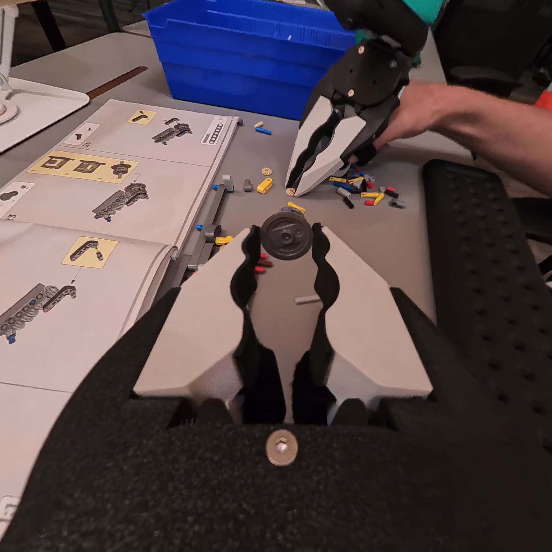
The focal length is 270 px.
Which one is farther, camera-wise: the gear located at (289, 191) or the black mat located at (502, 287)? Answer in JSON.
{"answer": "gear"}
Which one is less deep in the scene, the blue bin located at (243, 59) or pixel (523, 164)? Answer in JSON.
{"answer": "pixel (523, 164)"}
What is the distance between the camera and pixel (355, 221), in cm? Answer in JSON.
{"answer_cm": 29}
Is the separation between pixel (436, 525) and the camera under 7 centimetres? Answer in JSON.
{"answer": true}
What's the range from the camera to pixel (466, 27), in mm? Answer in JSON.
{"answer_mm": 905}
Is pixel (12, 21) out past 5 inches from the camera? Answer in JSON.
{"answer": true}
